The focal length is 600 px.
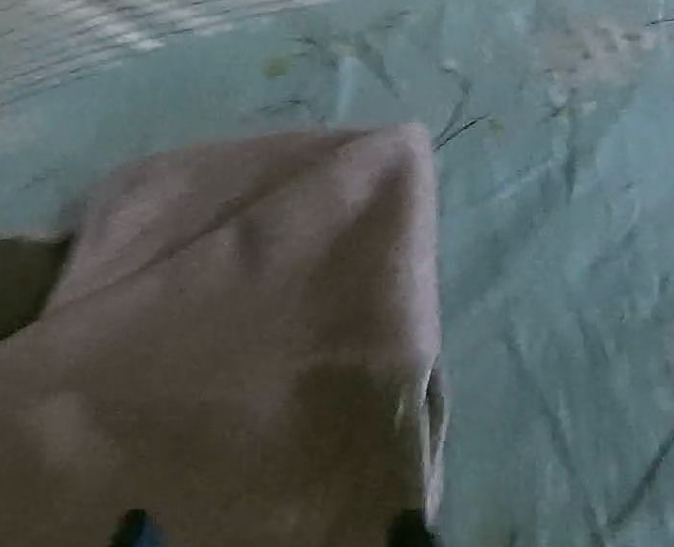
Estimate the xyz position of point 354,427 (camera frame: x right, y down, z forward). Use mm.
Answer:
(5, 42, 160)

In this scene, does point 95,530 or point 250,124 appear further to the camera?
point 250,124

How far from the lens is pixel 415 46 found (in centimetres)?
27.6

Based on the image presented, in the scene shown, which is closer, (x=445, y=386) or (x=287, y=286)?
(x=445, y=386)

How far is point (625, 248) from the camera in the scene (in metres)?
0.167

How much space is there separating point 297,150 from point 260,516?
0.147m

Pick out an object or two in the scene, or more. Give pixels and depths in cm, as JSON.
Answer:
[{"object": "folded pale pink-grey knit garment", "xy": [181, 412], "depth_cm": 18.4}]

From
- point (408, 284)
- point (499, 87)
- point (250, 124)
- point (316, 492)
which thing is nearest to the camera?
point (316, 492)

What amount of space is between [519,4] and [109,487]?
286mm

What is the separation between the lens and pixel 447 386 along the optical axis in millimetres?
161

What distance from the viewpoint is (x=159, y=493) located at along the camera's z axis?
0.544 ft

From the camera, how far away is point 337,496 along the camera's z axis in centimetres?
14.8

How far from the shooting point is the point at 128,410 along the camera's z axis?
19.1cm

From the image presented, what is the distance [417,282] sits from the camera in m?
0.187

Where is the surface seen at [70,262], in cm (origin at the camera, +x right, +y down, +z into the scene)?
(-12.4, -0.8, 26.2)

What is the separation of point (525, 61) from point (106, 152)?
22.7 centimetres

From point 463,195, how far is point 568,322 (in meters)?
0.064

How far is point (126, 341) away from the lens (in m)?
0.215
